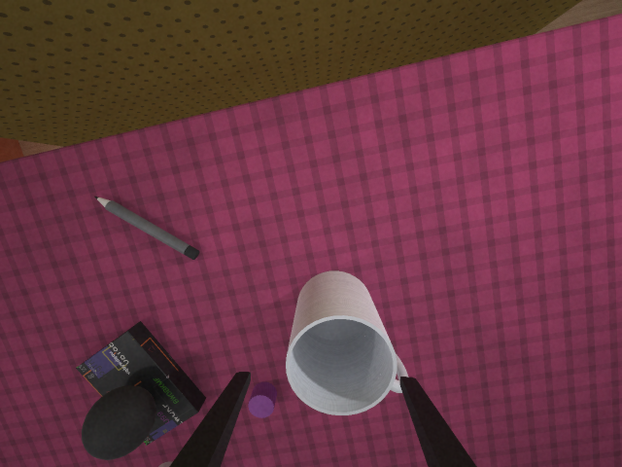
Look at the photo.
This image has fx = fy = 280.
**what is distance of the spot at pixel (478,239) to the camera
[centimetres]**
~31.3 centimetres

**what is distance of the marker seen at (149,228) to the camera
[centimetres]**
~31.2 centimetres

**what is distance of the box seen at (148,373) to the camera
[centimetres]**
~32.9 centimetres

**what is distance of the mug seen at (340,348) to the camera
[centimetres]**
~31.8 centimetres

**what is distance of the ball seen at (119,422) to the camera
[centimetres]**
~27.7 centimetres

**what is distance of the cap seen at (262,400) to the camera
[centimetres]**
~33.2 centimetres

